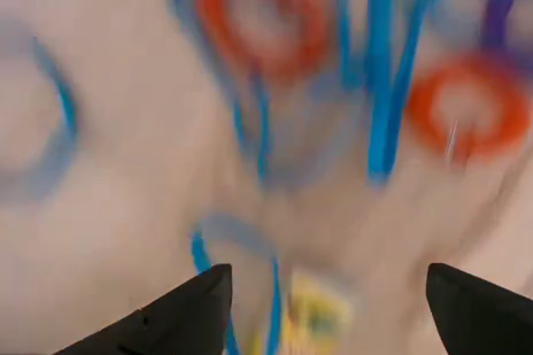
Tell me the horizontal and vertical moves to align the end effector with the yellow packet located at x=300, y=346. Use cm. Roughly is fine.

left: 1 and down: 7

